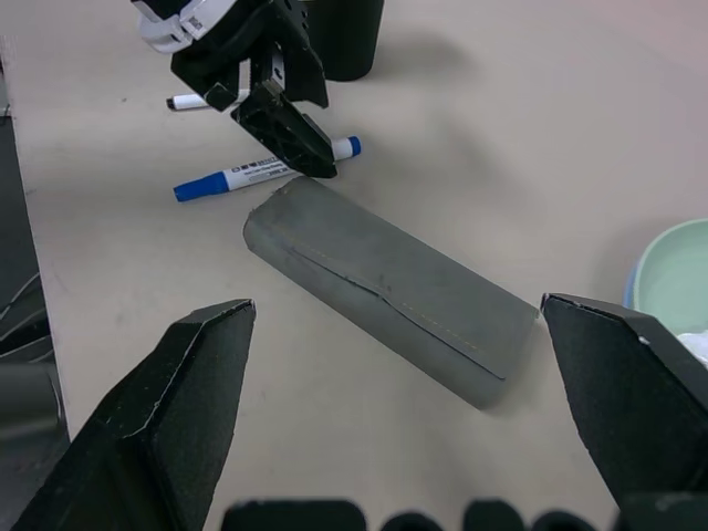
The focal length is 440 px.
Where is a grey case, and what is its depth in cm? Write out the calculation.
Position in the image: (454, 323)
Edge pixels: (256, 209), (516, 364)
Size in pixels = √((516 - 256)² + (364 - 209)²) = 303 px
Actual size ≈ 15.8 cm
Depth = focal length × actual size / size in pixels = 440 × 15.8 / 303 = 22.9 cm
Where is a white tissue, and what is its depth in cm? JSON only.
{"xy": [699, 343], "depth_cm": 21.8}
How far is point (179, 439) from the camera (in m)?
0.065
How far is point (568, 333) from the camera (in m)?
0.092
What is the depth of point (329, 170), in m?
0.270
